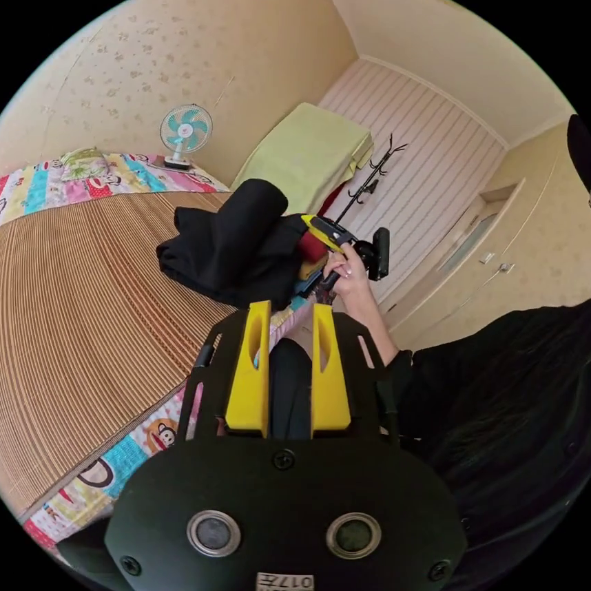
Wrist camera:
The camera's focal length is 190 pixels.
Comparing point column 149, row 284 and point column 381, row 200, the more distant object is point column 381, row 200.
From the viewpoint of this photo, point column 138, row 401 is 0.24 metres away.
A straight line from point column 308, row 170 to point column 149, row 284 would be 2.12 metres long.
As far as I can tell, point column 254, row 167 is 2.08 metres from the camera.
Straight-line distance, point column 254, row 167 to point column 138, row 401: 2.56 metres.
